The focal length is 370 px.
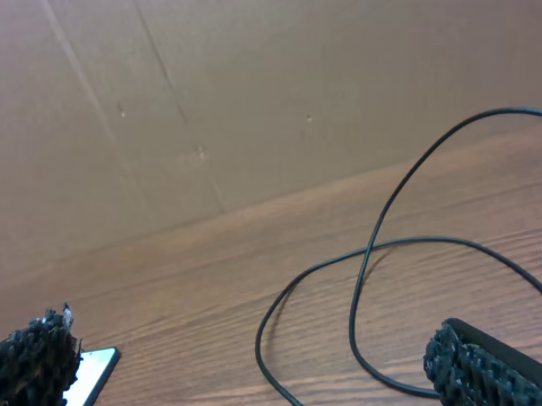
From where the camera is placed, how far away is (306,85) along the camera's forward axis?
1.858 ft

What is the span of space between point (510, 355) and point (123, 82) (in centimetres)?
62.6

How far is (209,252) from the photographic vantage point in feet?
1.81

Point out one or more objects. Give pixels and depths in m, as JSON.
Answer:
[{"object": "brown cardboard wall", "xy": [241, 102], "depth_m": 0.583}]

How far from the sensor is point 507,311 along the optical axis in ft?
0.97

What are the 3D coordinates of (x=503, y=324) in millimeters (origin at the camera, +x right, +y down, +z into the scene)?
(180, 94, 288)

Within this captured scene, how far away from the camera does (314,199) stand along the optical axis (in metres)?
0.59

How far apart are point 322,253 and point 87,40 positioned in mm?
483

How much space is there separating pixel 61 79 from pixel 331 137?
0.45 metres

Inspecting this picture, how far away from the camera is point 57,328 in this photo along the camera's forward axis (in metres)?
0.08

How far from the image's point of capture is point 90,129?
616mm

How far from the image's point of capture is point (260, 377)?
0.32 metres

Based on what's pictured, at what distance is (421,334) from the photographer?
30.3 cm

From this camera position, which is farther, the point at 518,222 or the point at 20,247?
the point at 20,247

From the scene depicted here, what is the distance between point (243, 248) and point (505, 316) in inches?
12.76

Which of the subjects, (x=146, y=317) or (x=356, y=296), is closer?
(x=356, y=296)

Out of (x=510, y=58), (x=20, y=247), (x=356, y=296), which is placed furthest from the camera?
(x=20, y=247)

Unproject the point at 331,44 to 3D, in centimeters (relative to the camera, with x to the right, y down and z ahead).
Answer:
(8.9, -23.4, 54.1)
